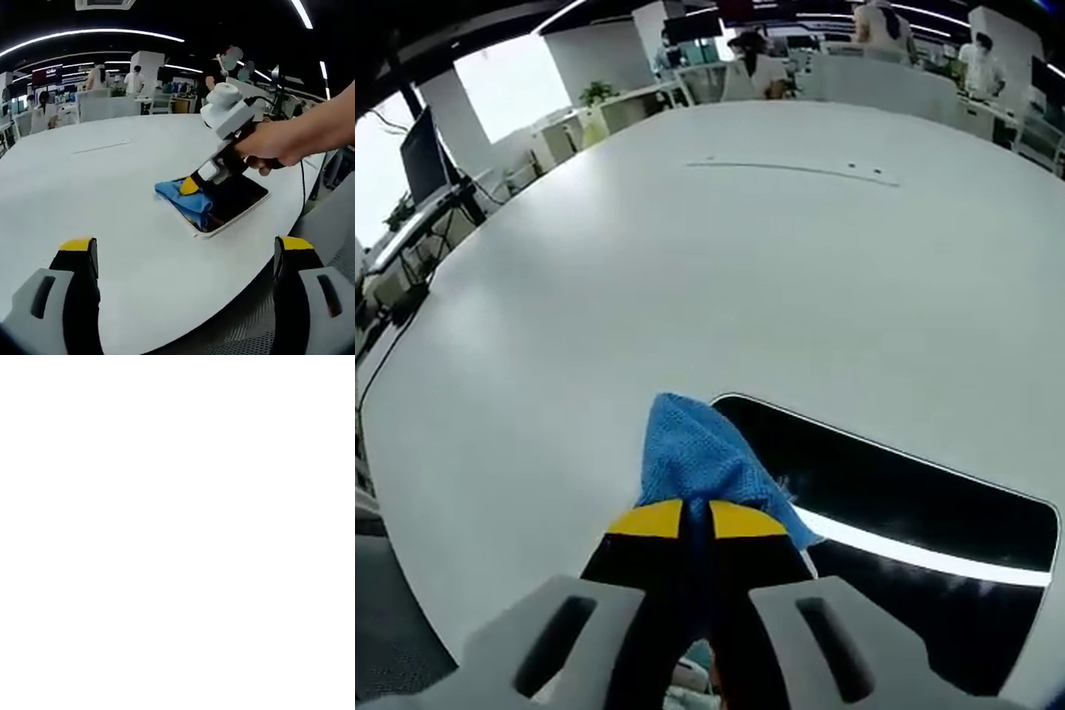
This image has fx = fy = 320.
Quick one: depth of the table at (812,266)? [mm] about 219 mm
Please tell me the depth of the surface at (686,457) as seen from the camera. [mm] about 111 mm
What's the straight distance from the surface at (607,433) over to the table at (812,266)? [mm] about 179 mm
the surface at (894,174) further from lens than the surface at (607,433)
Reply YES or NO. YES
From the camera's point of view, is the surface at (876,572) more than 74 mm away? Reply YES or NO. YES
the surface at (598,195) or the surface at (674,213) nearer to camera the surface at (674,213)
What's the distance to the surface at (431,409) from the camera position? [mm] about 206 mm
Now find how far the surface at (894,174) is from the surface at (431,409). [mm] about 578 mm
